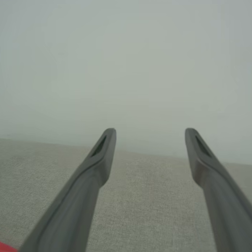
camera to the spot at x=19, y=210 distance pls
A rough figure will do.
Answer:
The depth of the spot at x=19, y=210 is 0.30 m.
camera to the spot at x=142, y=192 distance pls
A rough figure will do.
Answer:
The depth of the spot at x=142, y=192 is 0.33 m.
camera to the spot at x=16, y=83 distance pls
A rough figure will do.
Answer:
The depth of the spot at x=16, y=83 is 0.75 m.
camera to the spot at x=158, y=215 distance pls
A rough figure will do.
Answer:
The depth of the spot at x=158, y=215 is 0.28 m.
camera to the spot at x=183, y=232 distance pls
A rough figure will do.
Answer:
The depth of the spot at x=183, y=232 is 0.25 m.
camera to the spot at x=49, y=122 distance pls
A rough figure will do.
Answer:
The depth of the spot at x=49, y=122 is 0.77 m.
